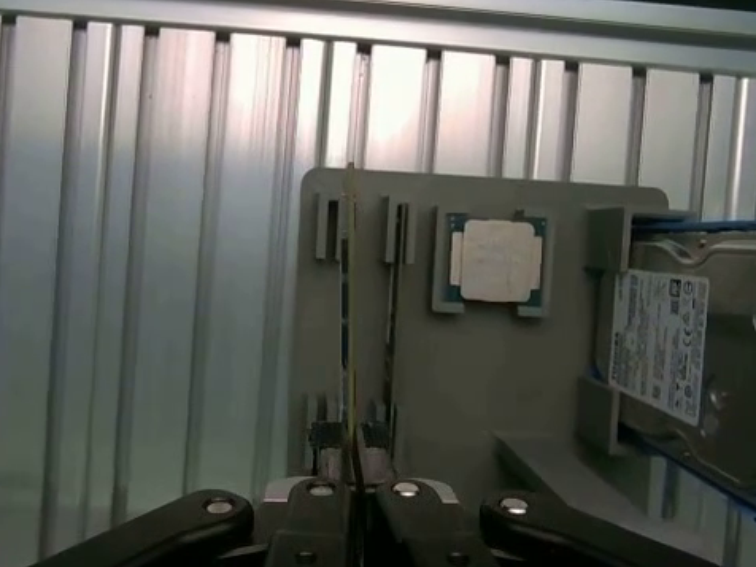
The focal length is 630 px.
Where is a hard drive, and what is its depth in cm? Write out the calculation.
Pixel: (701, 366)
Edges: (708, 234), (708, 478)
Size in the image = 478 - 234 = 244 px
Actual size: about 10.0 cm
Distance from the camera = focal length * actual size / size in the image = 630 * 10.0 / 244 = 25.8 cm
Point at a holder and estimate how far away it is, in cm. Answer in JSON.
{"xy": [472, 405], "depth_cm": 34.8}
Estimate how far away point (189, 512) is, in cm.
9.8
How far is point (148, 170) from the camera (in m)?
0.35
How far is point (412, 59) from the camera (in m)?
0.35
